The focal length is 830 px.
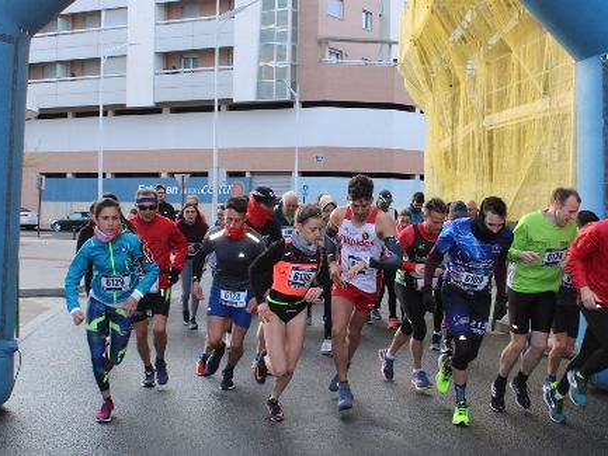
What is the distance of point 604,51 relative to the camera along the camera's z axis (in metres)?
7.66

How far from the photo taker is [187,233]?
12155 mm

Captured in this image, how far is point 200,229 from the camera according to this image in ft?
39.9

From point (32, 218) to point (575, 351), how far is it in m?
48.5

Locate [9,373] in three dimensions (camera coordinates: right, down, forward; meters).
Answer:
(-2.31, 1.15, 6.73)

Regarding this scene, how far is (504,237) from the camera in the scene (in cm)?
668

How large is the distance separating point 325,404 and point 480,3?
10.8m

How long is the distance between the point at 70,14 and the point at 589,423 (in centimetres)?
5643

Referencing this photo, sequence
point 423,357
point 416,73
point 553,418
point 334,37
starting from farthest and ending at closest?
point 334,37
point 416,73
point 423,357
point 553,418

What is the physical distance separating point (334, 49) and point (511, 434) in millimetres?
46448

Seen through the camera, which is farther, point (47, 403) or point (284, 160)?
point (284, 160)

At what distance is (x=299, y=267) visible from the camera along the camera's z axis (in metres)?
6.69

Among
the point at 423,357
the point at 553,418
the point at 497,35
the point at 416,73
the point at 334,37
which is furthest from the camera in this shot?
the point at 334,37

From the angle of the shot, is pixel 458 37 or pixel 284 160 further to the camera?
pixel 284 160

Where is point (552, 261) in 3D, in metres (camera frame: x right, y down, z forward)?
(2.05, 0.28, 6.77)

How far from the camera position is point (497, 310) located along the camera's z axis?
25.1 feet

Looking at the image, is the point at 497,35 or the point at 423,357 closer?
the point at 423,357

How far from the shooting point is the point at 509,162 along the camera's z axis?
50.8 feet

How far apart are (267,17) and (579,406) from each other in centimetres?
4565

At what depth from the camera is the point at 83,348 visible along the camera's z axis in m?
10.3

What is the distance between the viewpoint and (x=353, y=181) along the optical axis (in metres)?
7.00

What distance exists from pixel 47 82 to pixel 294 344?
5557 centimetres

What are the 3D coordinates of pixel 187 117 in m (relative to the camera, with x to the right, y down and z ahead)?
(-7.35, -7.02, 53.36)
